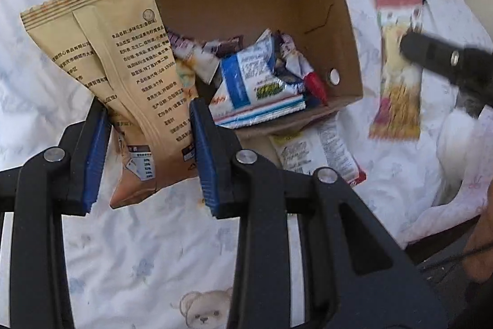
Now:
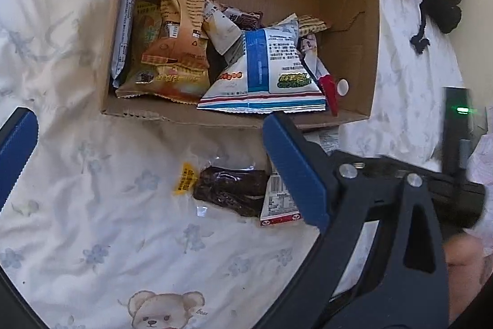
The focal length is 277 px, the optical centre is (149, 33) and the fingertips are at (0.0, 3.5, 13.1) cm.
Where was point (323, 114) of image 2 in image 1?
[309, 109]
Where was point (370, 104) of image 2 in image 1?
[360, 84]
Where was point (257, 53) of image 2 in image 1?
[234, 76]
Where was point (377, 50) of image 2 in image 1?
[353, 34]
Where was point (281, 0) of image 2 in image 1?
[258, 17]
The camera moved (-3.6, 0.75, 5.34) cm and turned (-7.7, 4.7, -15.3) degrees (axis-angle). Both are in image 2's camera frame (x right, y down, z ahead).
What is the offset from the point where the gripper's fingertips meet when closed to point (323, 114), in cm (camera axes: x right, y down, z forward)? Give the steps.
In image 1: (309, 109)
Lens distortion: too large to triangulate
Estimated depth ≈ 23.0 cm
Right of the camera ≈ 17.6 cm
Down from the camera ≈ 8.1 cm
Offset = (right, down, depth) - fingertips = (17.6, 8.1, 23.0) - (0.0, 3.5, 13.1) = (17.6, 4.6, 9.9) cm
Between the fingers? no
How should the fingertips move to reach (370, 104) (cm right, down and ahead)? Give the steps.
In image 1: (360, 84)
Lens distortion: too large to triangulate
Estimated depth ≈ 21.9 cm
Right of the camera ≈ 23.8 cm
Down from the camera ≈ 7.6 cm
Offset = (right, down, depth) - fingertips = (23.8, 7.6, 21.9) - (0.0, 3.5, 13.1) = (23.8, 4.1, 8.8) cm
Between the fingers? no
